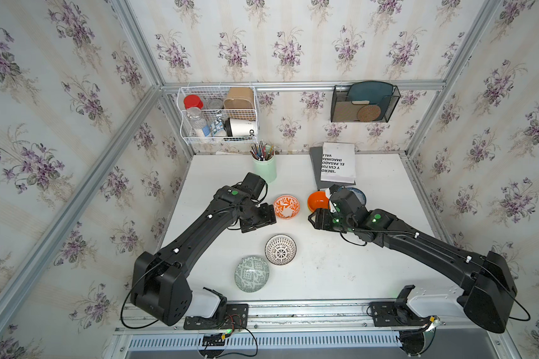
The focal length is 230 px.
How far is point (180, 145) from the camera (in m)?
1.166
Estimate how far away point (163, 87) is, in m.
0.945
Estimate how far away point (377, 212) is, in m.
0.581
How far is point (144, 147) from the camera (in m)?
0.898
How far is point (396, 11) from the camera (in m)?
0.797
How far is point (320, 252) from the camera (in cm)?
89.1
